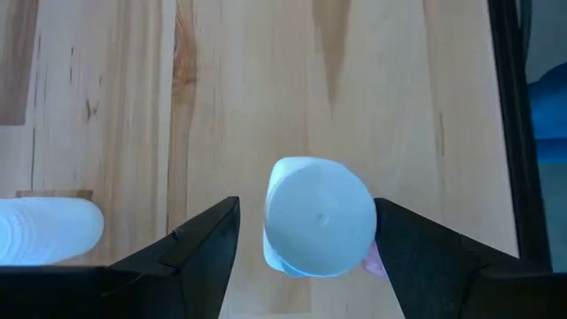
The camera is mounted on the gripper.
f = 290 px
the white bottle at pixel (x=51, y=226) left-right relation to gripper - left
